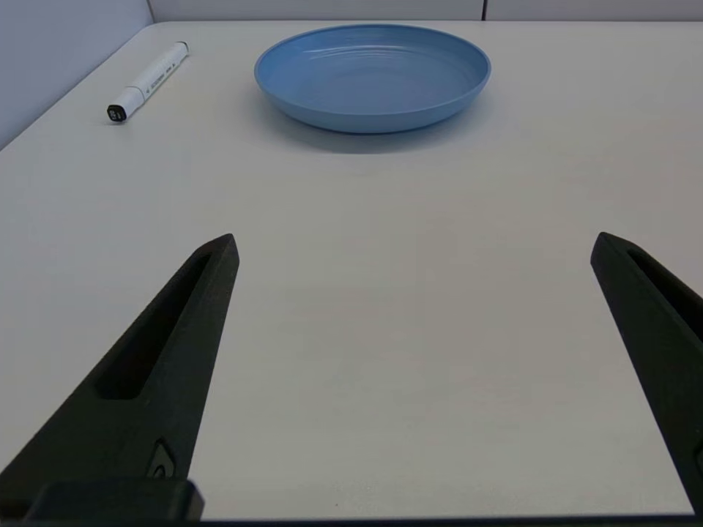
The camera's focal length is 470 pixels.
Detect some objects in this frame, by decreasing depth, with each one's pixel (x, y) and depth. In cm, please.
blue plate: [369, 78]; 44.1 cm
white marker: [144, 86]; 42.1 cm

